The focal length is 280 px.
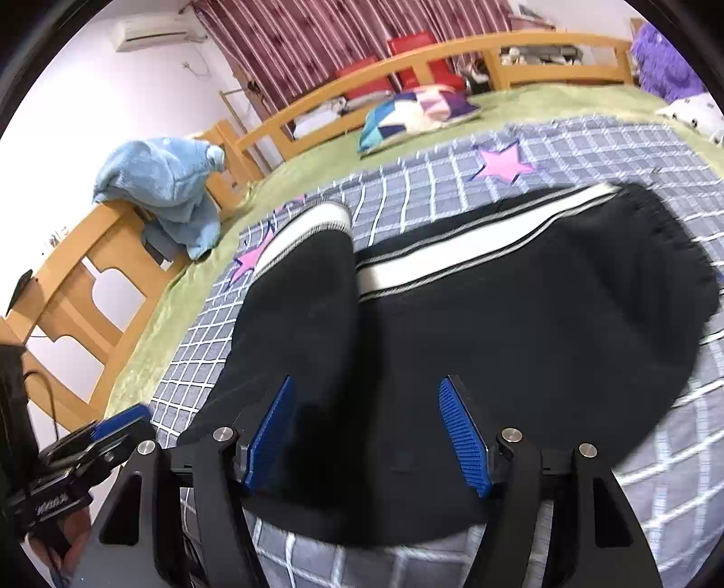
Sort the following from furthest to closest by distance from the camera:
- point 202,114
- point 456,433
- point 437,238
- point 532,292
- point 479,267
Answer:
point 202,114
point 437,238
point 479,267
point 532,292
point 456,433

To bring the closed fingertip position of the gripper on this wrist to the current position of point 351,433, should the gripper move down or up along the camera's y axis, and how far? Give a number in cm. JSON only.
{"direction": "down", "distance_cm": 4.6}

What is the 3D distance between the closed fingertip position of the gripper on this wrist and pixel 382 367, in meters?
0.08

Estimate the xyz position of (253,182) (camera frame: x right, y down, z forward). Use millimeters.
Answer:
(-535, -591, 1137)

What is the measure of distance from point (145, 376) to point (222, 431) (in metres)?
0.55

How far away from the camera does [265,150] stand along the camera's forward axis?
80.66 inches

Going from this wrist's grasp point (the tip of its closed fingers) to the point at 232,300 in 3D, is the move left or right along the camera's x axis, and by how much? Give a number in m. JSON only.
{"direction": "left", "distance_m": 0.239}

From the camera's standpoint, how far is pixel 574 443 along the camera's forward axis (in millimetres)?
113

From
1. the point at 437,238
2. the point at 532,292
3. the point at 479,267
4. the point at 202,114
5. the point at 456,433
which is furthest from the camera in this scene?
the point at 202,114

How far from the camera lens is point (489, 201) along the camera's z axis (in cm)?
31.7

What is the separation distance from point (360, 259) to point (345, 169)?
515 millimetres

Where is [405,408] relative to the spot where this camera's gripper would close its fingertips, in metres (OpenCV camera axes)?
(0.024, 0.031, 0.049)

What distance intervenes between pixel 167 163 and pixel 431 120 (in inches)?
30.02

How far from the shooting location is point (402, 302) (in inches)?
9.71

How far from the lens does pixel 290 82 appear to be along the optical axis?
1.76 m

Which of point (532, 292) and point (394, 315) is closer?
point (532, 292)

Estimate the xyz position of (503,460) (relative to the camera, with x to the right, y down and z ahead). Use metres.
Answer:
(0.039, 0.044, 0.065)

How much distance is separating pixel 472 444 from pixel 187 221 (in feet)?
3.12

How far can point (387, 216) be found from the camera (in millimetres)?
392

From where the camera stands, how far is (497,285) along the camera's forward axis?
0.686 ft

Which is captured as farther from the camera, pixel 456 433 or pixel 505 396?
pixel 505 396

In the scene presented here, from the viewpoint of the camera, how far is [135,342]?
1.938ft

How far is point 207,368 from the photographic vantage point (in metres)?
0.34

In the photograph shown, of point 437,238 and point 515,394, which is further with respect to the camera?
point 437,238

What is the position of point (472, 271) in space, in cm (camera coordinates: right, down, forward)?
(9.1, -3.2, 22.9)

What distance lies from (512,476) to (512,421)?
0.10m

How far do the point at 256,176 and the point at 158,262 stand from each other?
2.151 feet
